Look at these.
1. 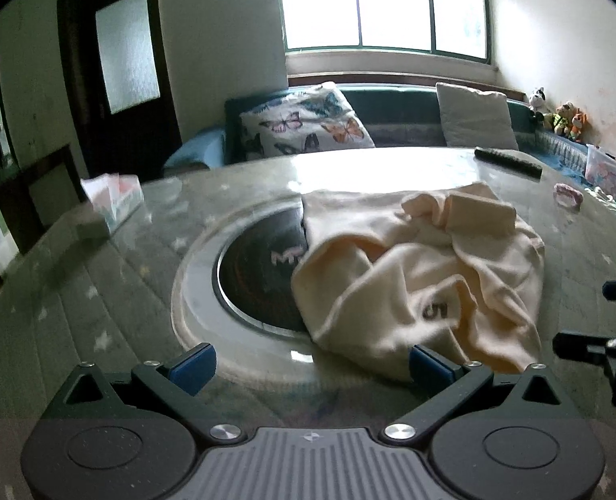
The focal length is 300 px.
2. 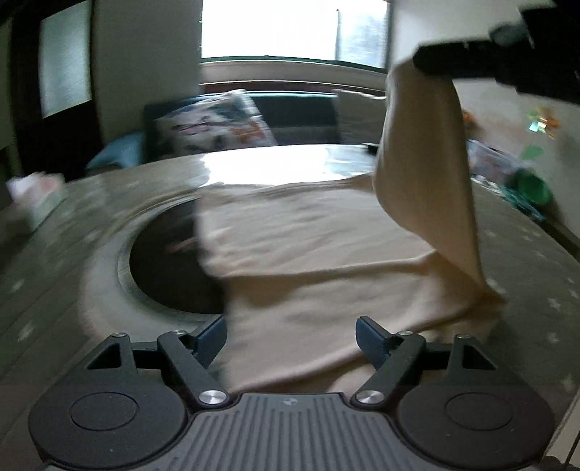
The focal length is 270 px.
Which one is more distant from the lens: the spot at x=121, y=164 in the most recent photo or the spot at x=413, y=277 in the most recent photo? spot at x=121, y=164 in the most recent photo
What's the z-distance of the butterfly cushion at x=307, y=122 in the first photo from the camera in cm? 148.5
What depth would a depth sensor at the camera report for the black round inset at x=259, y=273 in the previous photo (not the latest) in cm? 30.0
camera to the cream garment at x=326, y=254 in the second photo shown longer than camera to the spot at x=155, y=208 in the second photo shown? no
